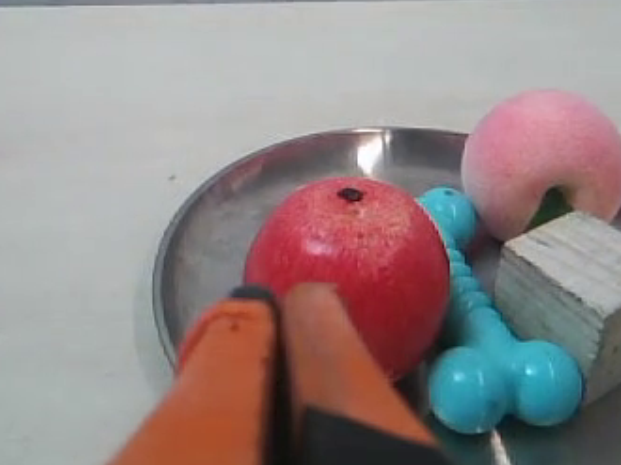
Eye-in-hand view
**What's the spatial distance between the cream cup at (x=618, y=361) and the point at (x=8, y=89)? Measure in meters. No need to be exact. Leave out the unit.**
Not in this picture.

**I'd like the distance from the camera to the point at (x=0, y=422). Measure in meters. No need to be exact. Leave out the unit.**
0.35

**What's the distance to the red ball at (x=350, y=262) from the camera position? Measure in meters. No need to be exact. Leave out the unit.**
0.34

